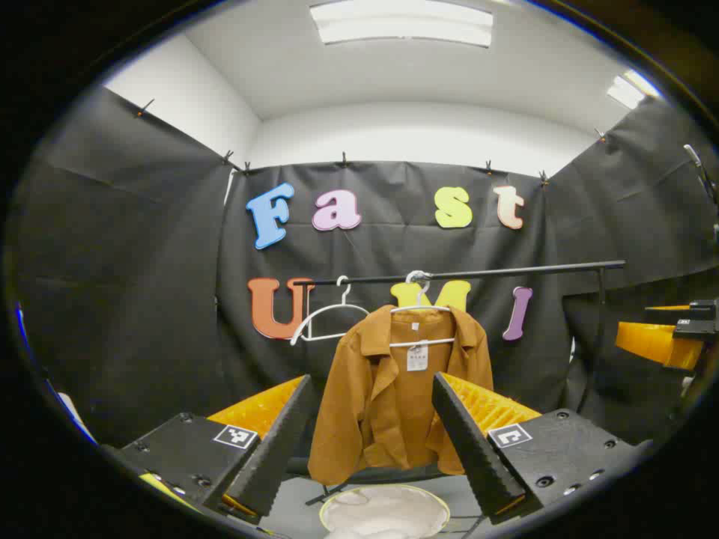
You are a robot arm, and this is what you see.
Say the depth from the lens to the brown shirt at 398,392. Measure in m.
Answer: around 0.484 metres
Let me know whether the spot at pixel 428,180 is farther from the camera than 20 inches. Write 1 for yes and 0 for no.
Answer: 1
